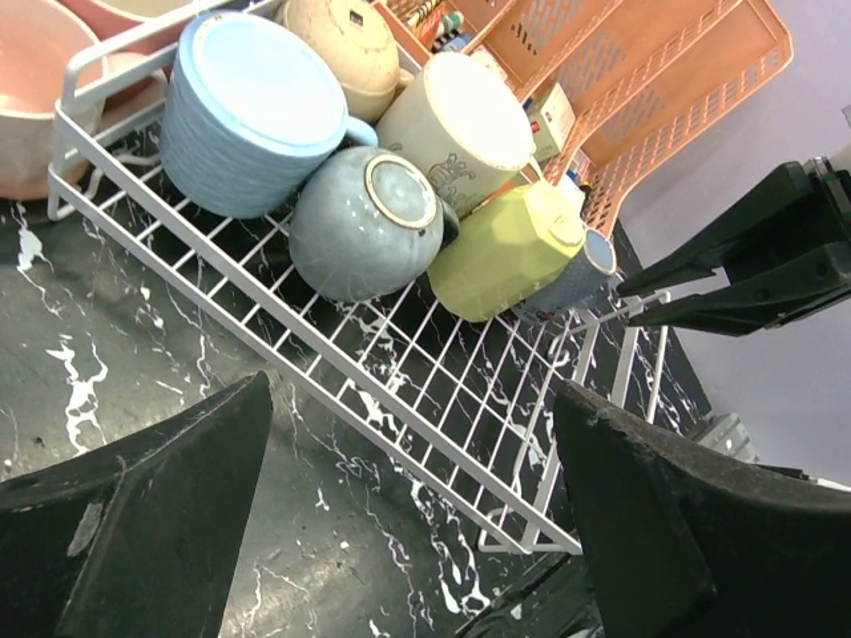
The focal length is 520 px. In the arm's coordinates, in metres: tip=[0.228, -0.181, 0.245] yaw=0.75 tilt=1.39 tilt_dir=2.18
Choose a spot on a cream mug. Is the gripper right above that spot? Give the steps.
Cream mug: pixel (43, 33)
Where the gripper would land: (194, 491)
Offset right in the picture ≈ -0.145 m
Offset up in the picture ≈ 0.228 m
Picture right, in the arm's axes = (cos(yaw), sin(yaw)) = (cos(0.75), sin(0.75)) = (0.732, 0.682)
Picture up, in the arm's axes = (-sin(yaw), cos(yaw)) = (-0.682, 0.732)
Move = offset right · picture right + offset up · picture up = -0.145 · (0.732, 0.682) + 0.228 · (-0.682, 0.732) = (-0.262, 0.068) m
Goal = tip + move = (0.228, -0.181) + (-0.262, 0.068) = (-0.034, -0.113) m
Distance to move = √((-0.262)² + 0.068²) = 0.271 m
Lined up (within 0.02 m)? 0.271 ≥ 0.02, so no
